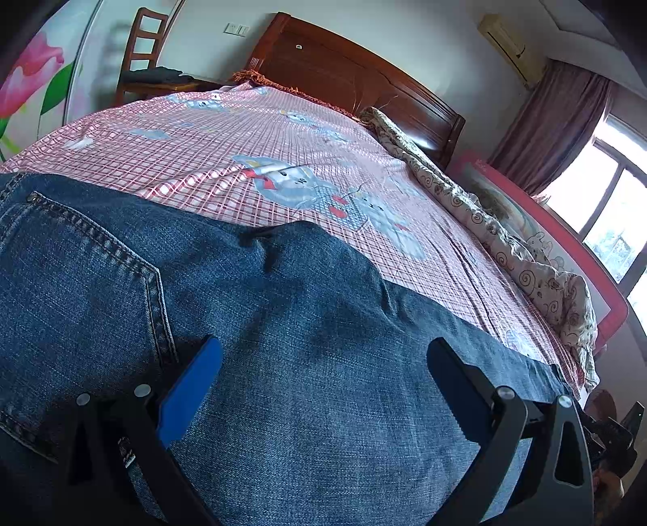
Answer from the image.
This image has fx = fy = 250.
What's the z-distance of the pink check sheet at (227,162) from the camera in cm? Round it. Answer: ~27 centimeters
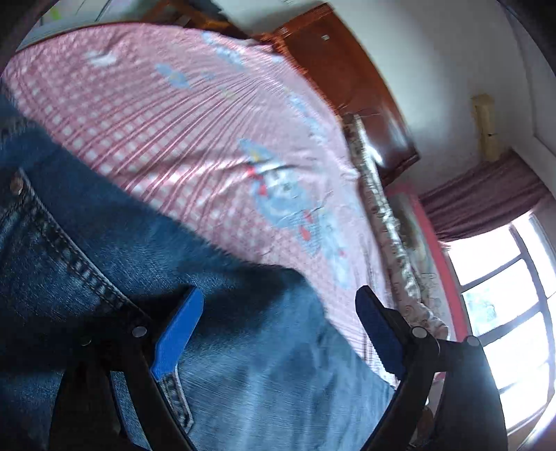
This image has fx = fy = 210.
What's the z-distance of the jeans at (104,250) from the camera in cm? Round it. Answer: ~7 centimeters
